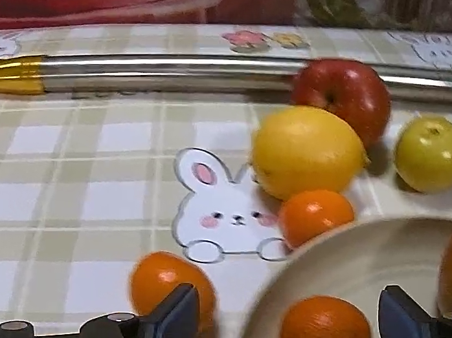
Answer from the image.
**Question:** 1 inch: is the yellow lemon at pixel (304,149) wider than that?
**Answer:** Yep

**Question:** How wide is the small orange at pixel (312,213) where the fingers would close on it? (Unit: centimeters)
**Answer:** About 2.3 centimeters

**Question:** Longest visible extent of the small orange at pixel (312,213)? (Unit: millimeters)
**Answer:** About 36 millimeters

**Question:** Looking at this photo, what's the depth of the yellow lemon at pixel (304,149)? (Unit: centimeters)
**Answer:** About 25.0 centimeters

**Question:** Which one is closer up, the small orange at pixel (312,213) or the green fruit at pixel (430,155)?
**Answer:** The small orange

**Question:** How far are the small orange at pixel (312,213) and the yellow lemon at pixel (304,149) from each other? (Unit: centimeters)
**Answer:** About 3.5 centimeters

